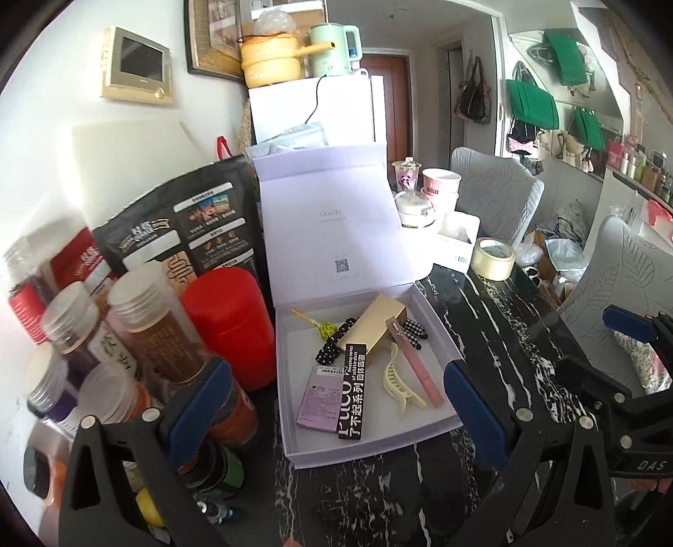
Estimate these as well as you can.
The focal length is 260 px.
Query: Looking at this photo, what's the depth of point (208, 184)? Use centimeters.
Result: roughly 29.7 centimeters
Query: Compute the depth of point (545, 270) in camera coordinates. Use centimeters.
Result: roughly 137.7 centimeters
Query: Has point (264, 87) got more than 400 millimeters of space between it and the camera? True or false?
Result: true
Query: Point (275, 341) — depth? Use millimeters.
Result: roughly 331 millimeters
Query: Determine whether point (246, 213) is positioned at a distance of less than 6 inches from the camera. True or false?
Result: false
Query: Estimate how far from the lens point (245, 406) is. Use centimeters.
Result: roughly 25.9 centimeters
